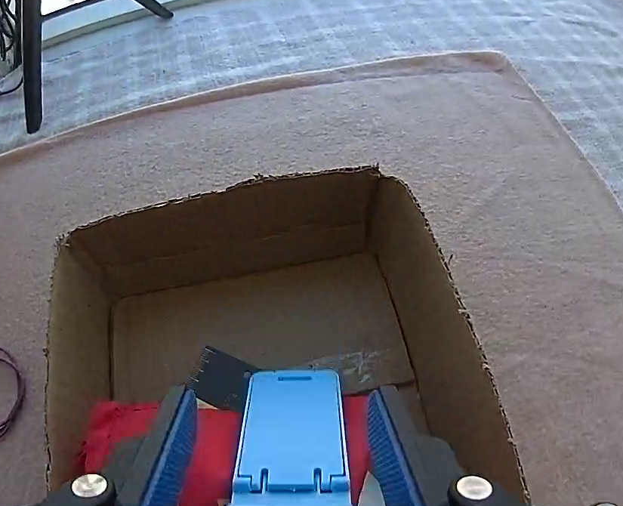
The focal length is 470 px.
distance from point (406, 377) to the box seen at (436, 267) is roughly 6.2 cm
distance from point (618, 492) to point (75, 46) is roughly 58.9 cm
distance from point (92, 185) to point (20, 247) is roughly 6.7 cm
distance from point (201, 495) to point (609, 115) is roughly 43.4 cm
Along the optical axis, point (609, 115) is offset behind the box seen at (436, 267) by 16.1 cm.
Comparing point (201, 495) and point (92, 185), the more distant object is point (92, 185).
